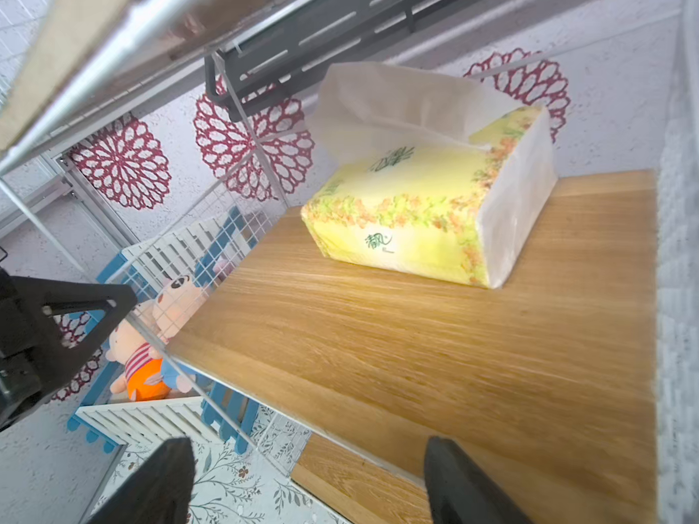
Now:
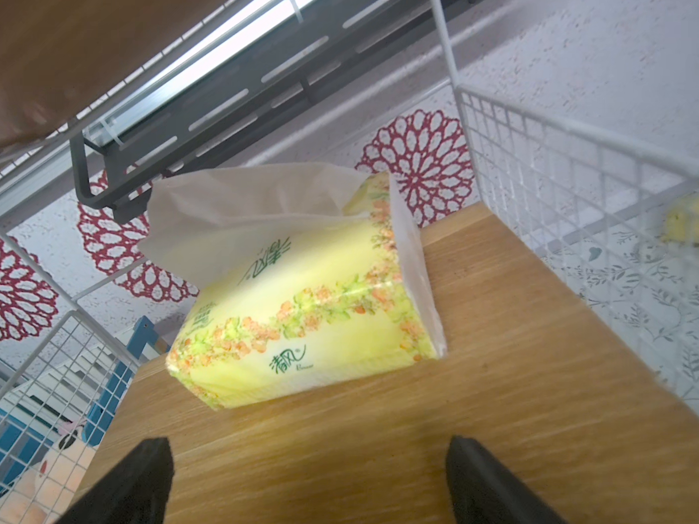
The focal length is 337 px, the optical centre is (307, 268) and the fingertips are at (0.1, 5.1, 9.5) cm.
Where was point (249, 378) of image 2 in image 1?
[349, 243]
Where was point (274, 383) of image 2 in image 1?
[365, 254]
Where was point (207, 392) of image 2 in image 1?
[321, 241]
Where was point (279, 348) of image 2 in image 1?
[374, 230]
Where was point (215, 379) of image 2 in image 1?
[328, 234]
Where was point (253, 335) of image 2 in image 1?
[359, 214]
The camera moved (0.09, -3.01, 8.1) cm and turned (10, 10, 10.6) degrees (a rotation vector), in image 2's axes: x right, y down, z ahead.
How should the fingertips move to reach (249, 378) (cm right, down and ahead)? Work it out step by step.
Match in image 1: (349, 243)
Lens distortion: small, but non-square pixels can throw off triangulation
Depth ≈ 17.3 cm
Right of the camera ≈ -3.0 cm
Down from the camera ≈ 5.3 cm
From the fingertips = (right, down, depth) - fingertips = (-3.0, 5.3, 17.3) - (0.1, 5.1, 9.5) = (-3.1, 0.2, 7.8) cm
Would the fingertips close on that exact spot? no
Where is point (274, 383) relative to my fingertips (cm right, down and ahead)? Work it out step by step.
Match in image 1: (365, 254)
Lens distortion: small, but non-square pixels can throw off triangulation
Depth ≈ 17.2 cm
Right of the camera ≈ -1.7 cm
Down from the camera ≈ 5.5 cm
From the fingertips = (right, down, depth) - fingertips = (-1.7, 5.5, 17.2) - (0.1, 5.1, 9.5) = (-1.8, 0.4, 7.7) cm
Would the fingertips close on that exact spot? no
